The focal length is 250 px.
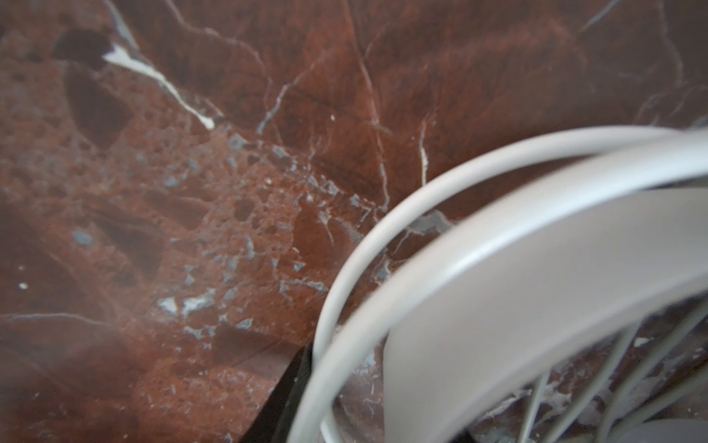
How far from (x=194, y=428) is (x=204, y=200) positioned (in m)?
0.097

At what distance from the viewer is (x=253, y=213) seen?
0.249 feet

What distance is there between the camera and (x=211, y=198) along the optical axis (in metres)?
0.073

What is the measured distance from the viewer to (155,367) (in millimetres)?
93

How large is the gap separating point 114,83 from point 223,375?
0.313ft

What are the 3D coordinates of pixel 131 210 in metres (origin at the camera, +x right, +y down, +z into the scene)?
(-0.065, -0.003, 0.073)

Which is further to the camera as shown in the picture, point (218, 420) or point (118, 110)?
point (218, 420)

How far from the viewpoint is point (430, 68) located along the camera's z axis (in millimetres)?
66

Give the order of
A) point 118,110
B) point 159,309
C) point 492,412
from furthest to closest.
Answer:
point 492,412, point 159,309, point 118,110

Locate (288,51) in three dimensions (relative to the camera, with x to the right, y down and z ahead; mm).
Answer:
(-16, -40, 63)

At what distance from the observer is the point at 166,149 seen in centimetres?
6.8

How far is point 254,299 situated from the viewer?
8.6 cm

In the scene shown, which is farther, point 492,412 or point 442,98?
point 492,412

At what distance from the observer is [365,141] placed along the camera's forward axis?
0.234ft

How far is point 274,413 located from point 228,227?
5.0cm

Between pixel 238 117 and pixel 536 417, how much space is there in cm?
17.5

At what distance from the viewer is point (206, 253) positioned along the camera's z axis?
79mm
